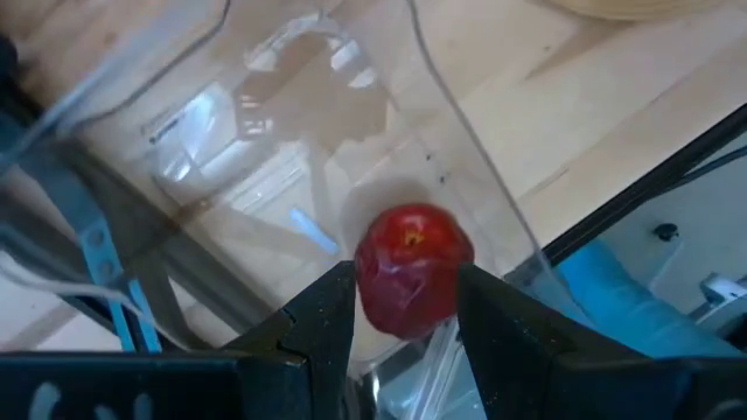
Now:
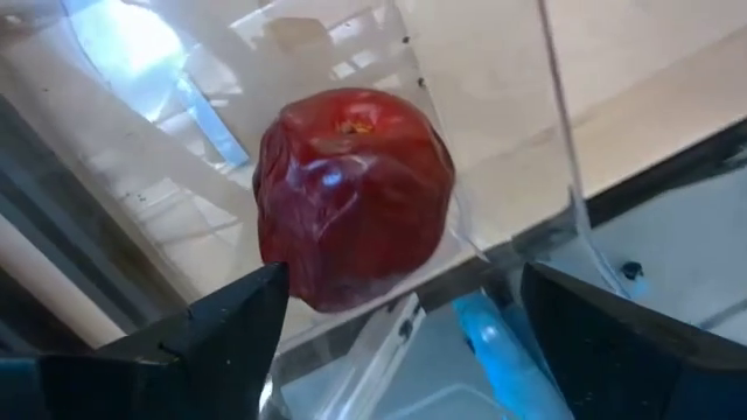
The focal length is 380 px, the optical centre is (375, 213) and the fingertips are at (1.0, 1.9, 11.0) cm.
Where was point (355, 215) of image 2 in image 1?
[422, 294]
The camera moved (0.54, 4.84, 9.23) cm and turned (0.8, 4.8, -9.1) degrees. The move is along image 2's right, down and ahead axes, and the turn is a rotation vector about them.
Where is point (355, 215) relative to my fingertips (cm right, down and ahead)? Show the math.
Same point in image 1: (422, 294)
Lens distortion: small
With the camera's turn undone = (422, 294) rotated by (-0.8, -4.8, 9.1) degrees = (376, 303)
Parallax in y = 303 - 215 = 88 px
Pixels from centre = 303 - 213 = 90 px
Depth = (focal length × move down - pixels from centre × move ahead) / parallax = (380 × 4.84 - 90 × 9.23) / 88 = (1839.2 - 830.7) / 88 = 1008.5 / 88 = 11.5 cm
Right of the camera = (x - centre x) × depth / focal length = (355 - 375) × 11.5 / 380 = -0.6 cm
Down from the camera = (y - centre y) × depth / focal length = (215 - 213) × 11.5 / 380 = 0.1 cm
From the fingertips = (right, down, depth) - fingertips = (-0.6, 0.1, 11.5) - (1.0, 1.9, 11.0) = (-1.6, -1.8, 0.5) cm
Would the fingertips close on that exact spot? maybe
